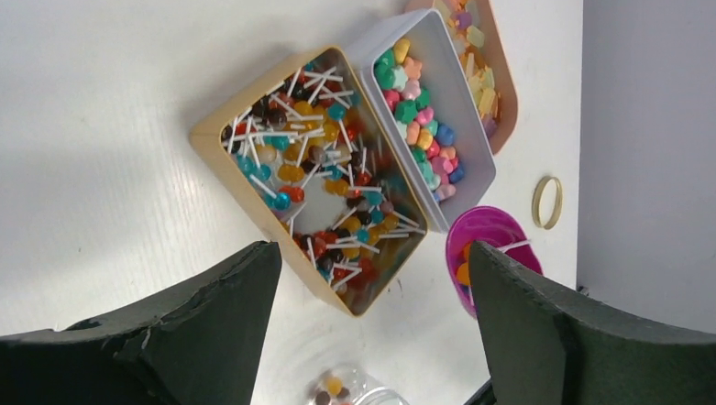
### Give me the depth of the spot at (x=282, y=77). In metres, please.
0.256 metres

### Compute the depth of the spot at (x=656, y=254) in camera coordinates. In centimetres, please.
69.2 centimetres

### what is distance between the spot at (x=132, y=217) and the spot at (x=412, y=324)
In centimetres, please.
31.0 centimetres

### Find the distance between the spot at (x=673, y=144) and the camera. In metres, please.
0.617 metres

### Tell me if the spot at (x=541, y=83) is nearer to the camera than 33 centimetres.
no

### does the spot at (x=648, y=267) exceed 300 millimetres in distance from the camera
yes

